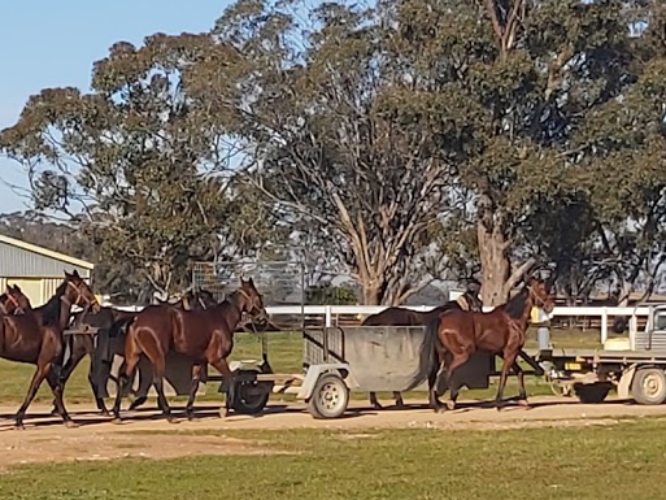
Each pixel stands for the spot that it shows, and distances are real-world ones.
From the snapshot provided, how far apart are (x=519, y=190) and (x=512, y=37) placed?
605 centimetres

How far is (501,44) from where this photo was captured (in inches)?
2461

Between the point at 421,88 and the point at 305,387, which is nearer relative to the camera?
the point at 305,387

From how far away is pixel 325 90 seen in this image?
66932mm

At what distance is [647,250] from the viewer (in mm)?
68192

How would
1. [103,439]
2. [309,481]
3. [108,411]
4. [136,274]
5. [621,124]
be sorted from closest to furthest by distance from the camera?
[309,481] → [103,439] → [108,411] → [621,124] → [136,274]

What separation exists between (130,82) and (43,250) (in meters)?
7.29

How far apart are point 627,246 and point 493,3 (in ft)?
35.4

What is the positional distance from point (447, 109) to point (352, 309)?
14393 millimetres

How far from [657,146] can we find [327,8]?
13.4 metres

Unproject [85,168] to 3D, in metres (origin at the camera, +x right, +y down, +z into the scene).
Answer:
(-9.54, -3.15, 72.14)

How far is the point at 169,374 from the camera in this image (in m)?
25.9

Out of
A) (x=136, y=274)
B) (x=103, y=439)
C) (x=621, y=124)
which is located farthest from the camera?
(x=136, y=274)

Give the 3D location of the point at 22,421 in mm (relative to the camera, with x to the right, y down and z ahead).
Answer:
(-4057, 2241, 24521)

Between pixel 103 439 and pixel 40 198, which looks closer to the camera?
pixel 103 439

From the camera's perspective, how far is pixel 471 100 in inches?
2372

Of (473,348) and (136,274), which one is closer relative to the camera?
(473,348)

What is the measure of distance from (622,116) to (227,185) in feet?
51.3

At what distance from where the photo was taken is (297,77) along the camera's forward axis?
6747 cm

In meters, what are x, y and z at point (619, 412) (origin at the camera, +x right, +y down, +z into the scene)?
(4.21, 2.38, 27.75)

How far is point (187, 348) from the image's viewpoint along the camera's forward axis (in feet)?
84.1

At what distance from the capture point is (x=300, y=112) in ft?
221

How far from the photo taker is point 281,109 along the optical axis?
6789 centimetres
